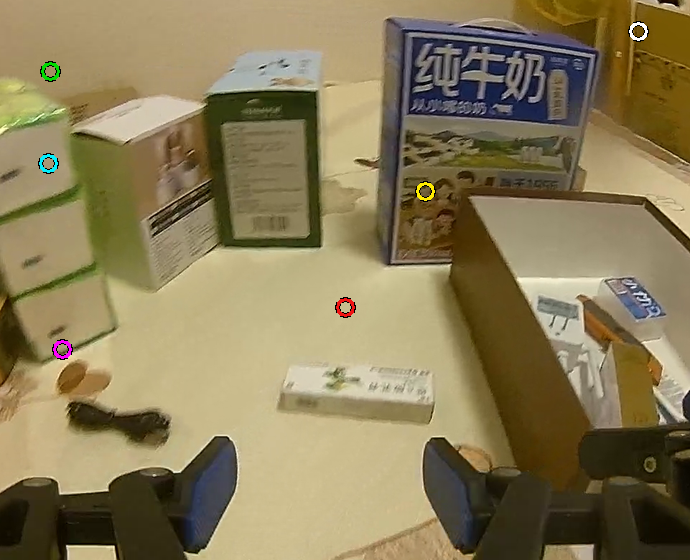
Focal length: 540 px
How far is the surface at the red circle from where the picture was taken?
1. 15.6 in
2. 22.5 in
2.
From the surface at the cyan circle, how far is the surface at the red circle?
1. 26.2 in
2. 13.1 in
2.
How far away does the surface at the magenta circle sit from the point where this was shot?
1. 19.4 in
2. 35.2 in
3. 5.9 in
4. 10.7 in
1.
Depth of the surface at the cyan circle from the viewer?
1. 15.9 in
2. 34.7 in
1.
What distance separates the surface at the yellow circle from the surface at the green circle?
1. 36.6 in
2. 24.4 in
1.
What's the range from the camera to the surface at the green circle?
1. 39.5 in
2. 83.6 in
1.
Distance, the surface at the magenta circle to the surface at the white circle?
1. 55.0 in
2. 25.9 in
1.
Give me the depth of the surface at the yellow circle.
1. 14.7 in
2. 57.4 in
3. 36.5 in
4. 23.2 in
4.
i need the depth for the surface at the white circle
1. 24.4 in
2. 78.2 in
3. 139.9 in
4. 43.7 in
4.
